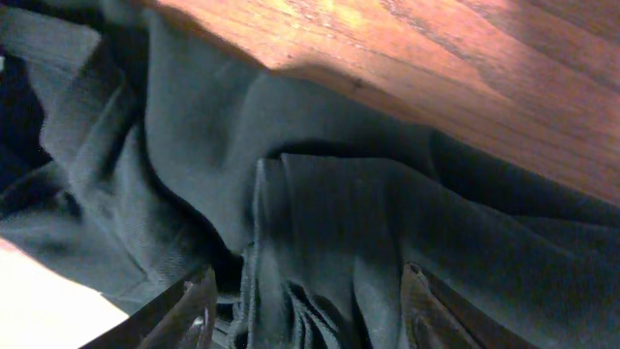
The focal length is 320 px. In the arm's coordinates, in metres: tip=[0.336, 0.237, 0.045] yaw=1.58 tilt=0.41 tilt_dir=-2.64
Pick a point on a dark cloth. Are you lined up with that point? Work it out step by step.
Dark cloth: at (237, 173)
Where the gripper would land: (313, 274)
Error right in the picture ≈ -0.031 m
Error up in the picture ≈ 0.033 m
Picture right, in the arm's axes = (cos(yaw), sin(yaw)) = (cos(1.58), sin(1.58)) = (-0.009, 1.000)
Picture up, in the arm's axes = (-sin(yaw), cos(yaw)) = (-1.000, -0.009)
Move = error right * picture right + error up * picture up = -0.031 * (-0.009, 1.000) + 0.033 * (-1.000, -0.009) = (-0.033, -0.031) m
Target = tip + move = (0.336, 0.237) + (-0.033, -0.031) = (0.303, 0.206) m
Distance to move = sqrt((-0.033)^2 + (-0.031)^2) = 0.045 m
Lined up (within 0.02 m)? 0.045 >= 0.02, so no
